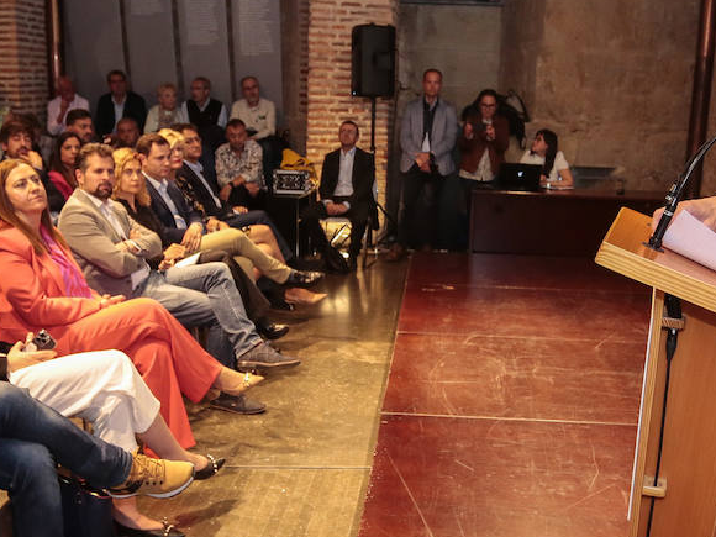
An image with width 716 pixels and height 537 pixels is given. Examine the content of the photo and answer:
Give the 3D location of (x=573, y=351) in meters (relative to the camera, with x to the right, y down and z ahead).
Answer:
(1.06, 0.40, 4.54)

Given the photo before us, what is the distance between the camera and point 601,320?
5107 mm

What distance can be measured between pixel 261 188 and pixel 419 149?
139cm

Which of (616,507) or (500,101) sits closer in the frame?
(616,507)

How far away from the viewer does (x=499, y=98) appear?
312 inches

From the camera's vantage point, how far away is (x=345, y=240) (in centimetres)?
664

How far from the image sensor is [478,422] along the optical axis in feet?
11.8

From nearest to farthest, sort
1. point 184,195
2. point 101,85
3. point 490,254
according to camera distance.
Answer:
1. point 184,195
2. point 490,254
3. point 101,85

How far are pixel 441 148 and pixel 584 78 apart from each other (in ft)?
5.00

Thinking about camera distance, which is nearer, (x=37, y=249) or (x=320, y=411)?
(x=37, y=249)

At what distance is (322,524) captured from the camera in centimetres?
288

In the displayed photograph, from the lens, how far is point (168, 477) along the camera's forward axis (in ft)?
9.00

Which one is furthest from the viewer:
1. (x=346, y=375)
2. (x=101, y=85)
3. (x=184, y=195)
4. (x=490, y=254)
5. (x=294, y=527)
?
(x=101, y=85)

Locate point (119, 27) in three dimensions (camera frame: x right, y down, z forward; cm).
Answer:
(-223, -226, 887)

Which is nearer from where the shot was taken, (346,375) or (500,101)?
(346,375)

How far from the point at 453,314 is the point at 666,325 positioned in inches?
143

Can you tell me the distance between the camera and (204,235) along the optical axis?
5.05m

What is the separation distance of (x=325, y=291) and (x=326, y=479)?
2785 millimetres

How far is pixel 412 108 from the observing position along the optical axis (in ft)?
25.3

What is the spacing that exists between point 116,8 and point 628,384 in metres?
6.54

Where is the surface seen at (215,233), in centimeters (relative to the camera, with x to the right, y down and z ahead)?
(-75, -18, 499)

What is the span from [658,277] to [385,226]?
20.8ft

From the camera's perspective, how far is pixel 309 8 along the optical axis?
325 inches
